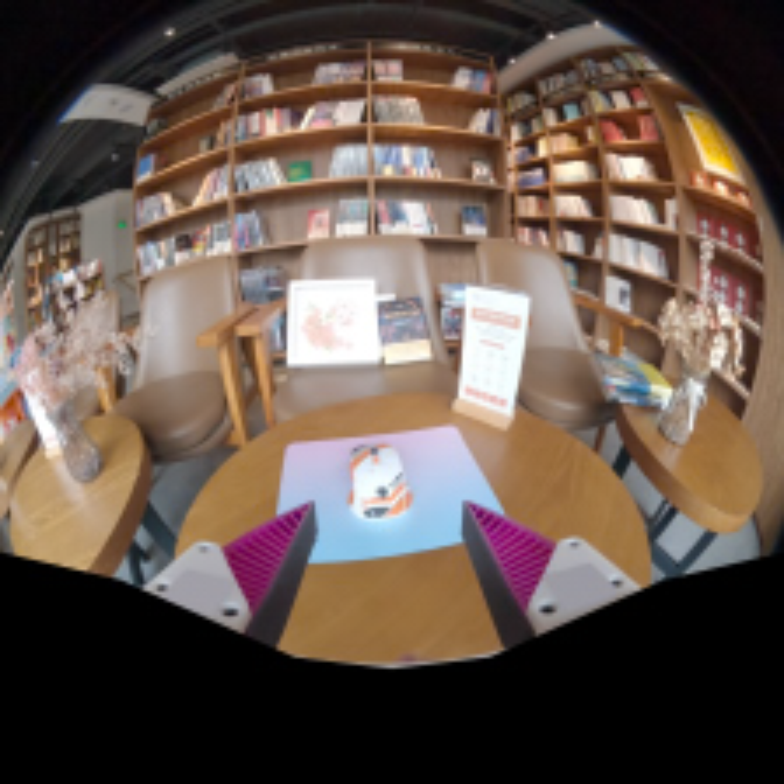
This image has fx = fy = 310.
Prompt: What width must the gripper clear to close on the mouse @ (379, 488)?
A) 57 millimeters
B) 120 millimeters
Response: A

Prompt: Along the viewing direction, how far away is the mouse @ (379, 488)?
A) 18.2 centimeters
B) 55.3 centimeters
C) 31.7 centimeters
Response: C

